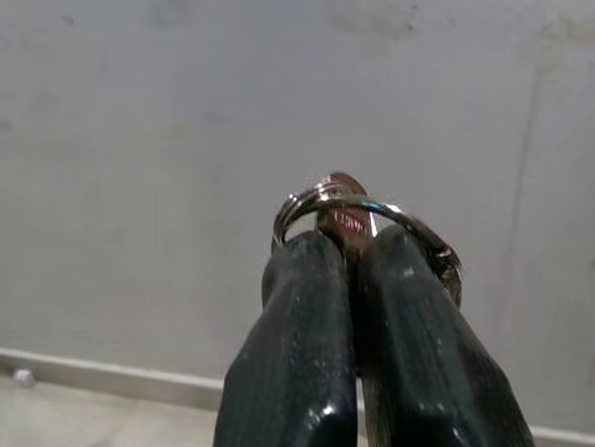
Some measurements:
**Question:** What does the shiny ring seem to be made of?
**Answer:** It seems to be made of metal.

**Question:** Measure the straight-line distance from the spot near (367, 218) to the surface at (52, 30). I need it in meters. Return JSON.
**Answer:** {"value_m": 0.840}

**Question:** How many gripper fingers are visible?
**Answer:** There are two gripper fingers visible.

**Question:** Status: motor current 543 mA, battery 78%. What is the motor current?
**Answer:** 543 mA

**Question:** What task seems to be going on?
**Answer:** The gripper seems to be holding or picking up an item with a metal ring.

